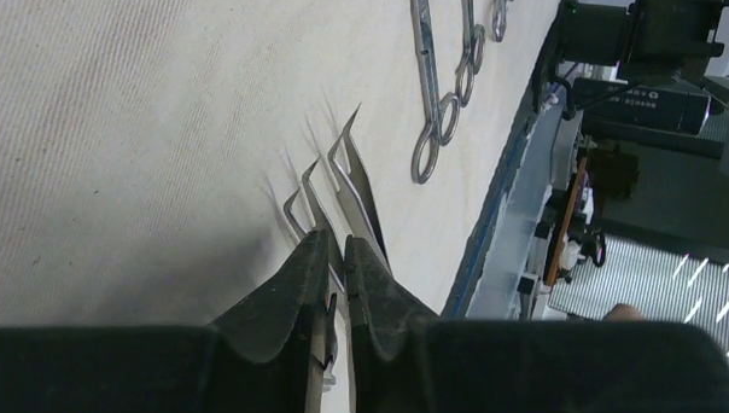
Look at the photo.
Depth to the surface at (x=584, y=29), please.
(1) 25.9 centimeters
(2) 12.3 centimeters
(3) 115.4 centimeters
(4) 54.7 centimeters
4
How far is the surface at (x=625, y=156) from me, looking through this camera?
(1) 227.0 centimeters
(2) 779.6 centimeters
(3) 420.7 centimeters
3
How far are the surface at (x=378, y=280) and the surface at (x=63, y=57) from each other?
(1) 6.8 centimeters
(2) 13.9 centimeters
1
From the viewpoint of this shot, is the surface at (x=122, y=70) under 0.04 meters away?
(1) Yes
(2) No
2
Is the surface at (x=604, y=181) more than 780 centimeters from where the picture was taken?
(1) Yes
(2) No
2
